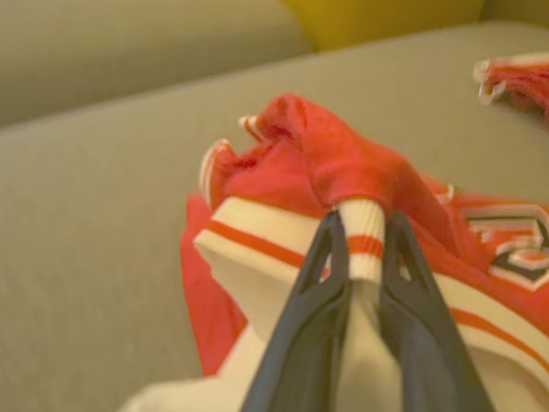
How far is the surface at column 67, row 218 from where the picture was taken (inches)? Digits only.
10.9
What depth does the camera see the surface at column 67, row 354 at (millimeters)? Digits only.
210
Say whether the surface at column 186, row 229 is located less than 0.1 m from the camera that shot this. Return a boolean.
False
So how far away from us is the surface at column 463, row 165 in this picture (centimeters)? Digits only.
31.0
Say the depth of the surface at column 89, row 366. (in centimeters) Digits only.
20.6
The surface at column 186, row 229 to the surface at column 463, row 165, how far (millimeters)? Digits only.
198
